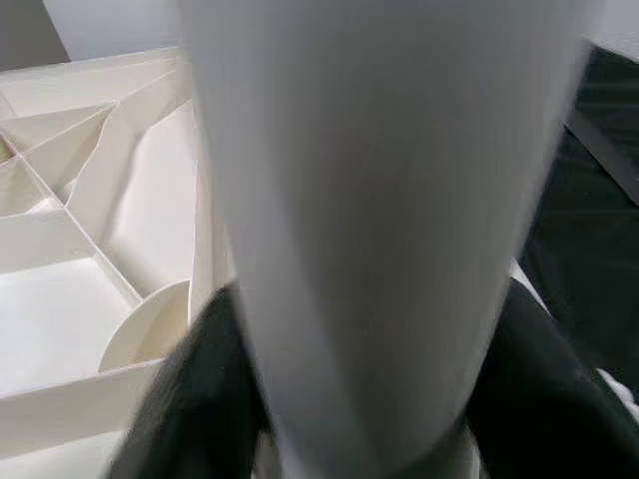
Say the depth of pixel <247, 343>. 2.4 inches or so.
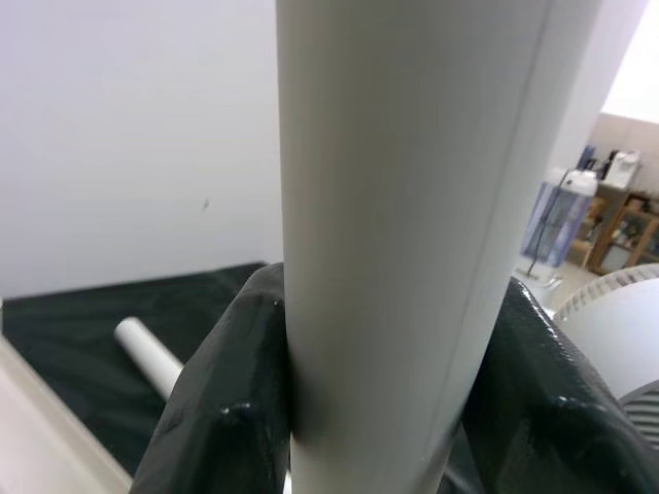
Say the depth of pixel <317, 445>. 2.7 inches or so.
